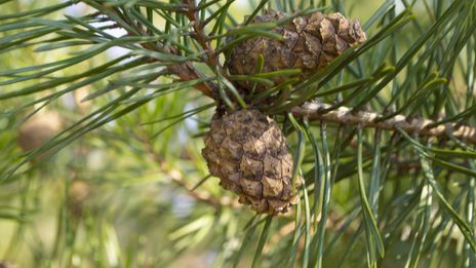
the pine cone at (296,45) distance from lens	0.353 meters.
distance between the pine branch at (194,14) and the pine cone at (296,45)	0.037 meters.
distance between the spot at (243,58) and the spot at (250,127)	0.024 meters.
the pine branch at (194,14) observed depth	0.346 meters.
